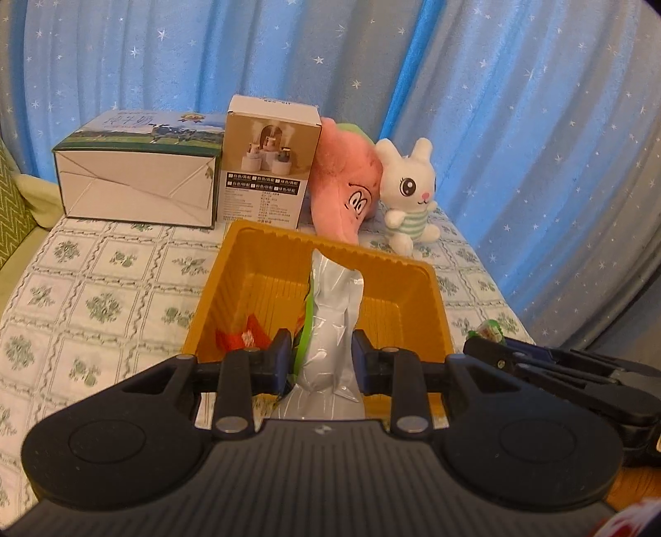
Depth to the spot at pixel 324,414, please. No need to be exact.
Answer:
12 cm.
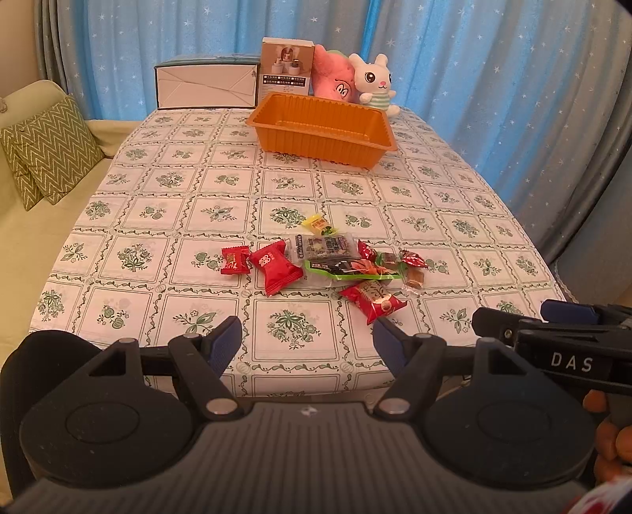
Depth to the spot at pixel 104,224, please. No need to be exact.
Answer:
36 cm.
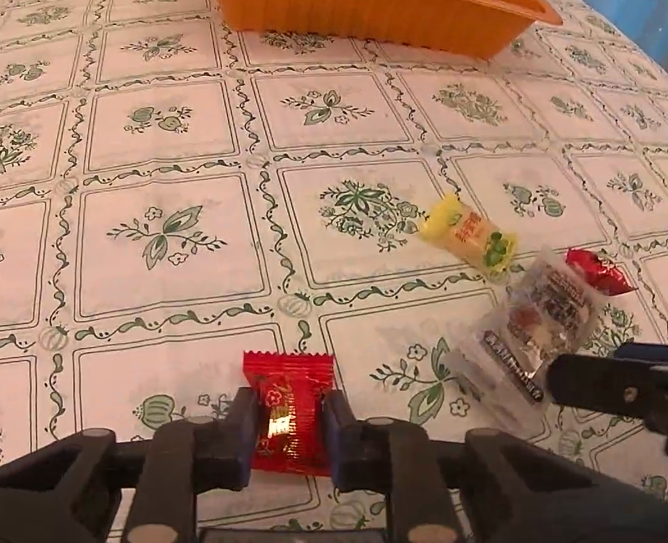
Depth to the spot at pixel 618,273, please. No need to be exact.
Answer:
21 cm.
